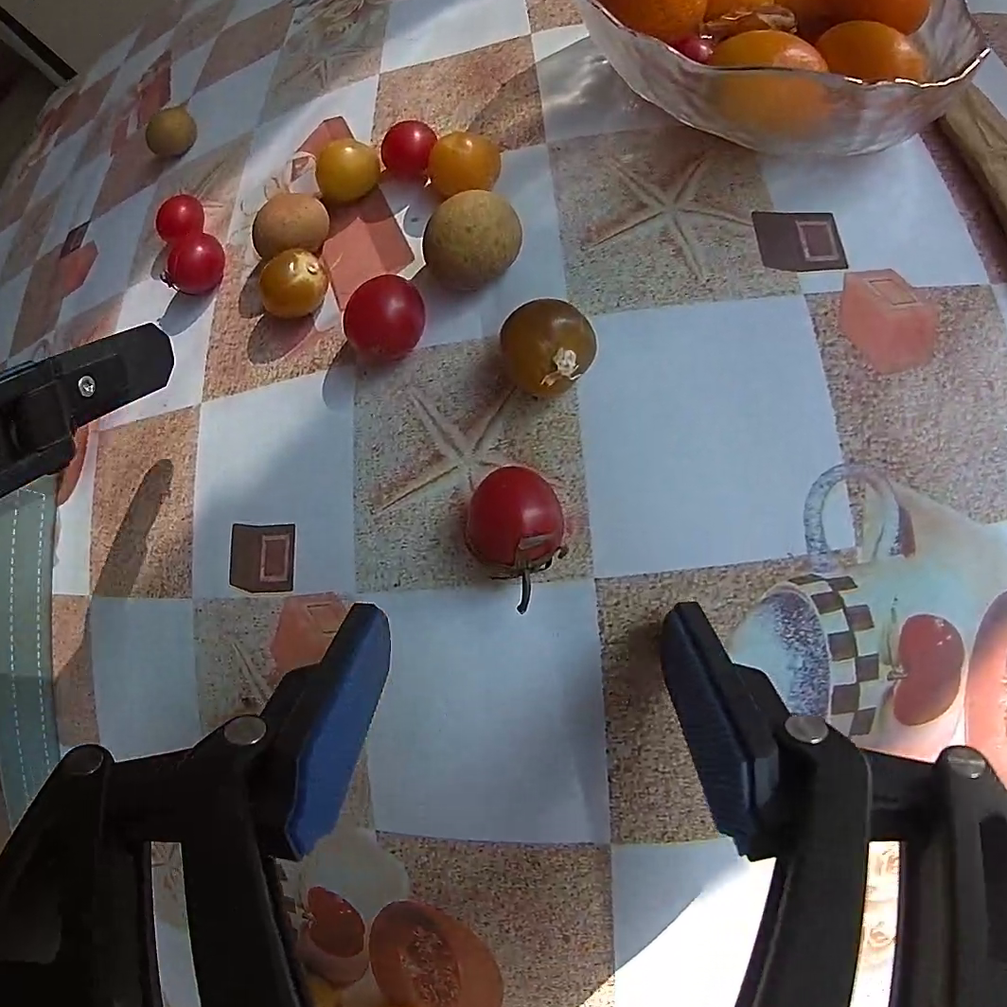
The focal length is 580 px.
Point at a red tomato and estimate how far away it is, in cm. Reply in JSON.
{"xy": [387, 311], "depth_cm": 14.2}
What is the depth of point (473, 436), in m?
0.149
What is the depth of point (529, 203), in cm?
15.9
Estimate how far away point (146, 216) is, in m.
0.215
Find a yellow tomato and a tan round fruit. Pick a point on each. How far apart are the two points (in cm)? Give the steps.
Yellow tomato: at (461, 162), depth ≈ 15.2 cm
Tan round fruit: at (471, 239), depth ≈ 13.7 cm
Difference across the image ≈ 3.2 cm
Depth difference = 15.2 - 13.7 = 1.5 cm
Distance = √(difference across the image² + depth difference²) = √(3.2² + 1.5²) = 3.5 cm
